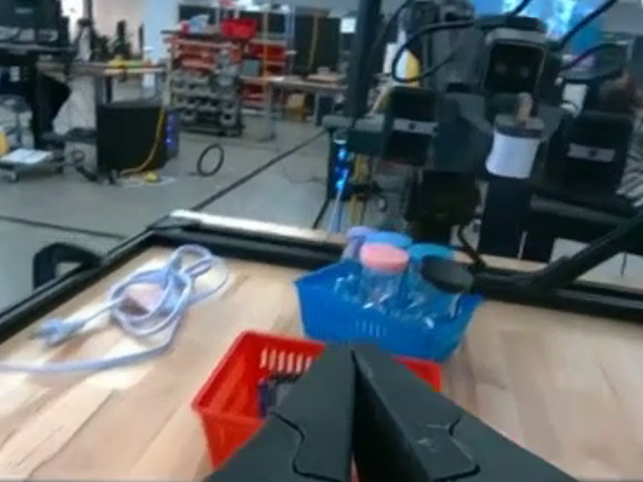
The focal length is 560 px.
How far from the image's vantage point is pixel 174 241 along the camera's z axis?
752 mm

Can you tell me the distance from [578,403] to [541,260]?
1.789ft

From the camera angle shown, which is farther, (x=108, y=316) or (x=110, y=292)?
(x=110, y=292)

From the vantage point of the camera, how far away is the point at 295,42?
5015 millimetres

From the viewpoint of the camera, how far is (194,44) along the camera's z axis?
4972 millimetres

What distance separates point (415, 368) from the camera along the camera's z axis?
1.367ft

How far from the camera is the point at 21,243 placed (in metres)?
3.022

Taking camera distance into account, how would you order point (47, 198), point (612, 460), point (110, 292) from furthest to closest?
point (47, 198) > point (110, 292) > point (612, 460)

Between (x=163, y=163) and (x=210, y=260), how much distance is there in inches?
170.54

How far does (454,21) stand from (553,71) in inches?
9.82

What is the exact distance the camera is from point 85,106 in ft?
16.179

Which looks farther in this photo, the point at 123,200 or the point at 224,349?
the point at 123,200

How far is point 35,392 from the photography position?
42.4 centimetres

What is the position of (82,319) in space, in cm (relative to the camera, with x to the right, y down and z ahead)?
(-23.0, 7.6, 52.7)

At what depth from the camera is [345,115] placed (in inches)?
47.55

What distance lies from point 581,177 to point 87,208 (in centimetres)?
371.2

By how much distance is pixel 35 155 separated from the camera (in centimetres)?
422.9

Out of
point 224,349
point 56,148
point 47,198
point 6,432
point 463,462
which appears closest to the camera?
point 463,462

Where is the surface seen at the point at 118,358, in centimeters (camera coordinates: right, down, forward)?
(-17.6, 10.1, 47.5)

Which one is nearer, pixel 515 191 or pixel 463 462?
pixel 463 462

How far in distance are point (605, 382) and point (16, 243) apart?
124.28 inches

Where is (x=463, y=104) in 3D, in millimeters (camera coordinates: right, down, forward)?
(109, -104, 439)

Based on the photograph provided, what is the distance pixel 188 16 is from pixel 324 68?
1.284m
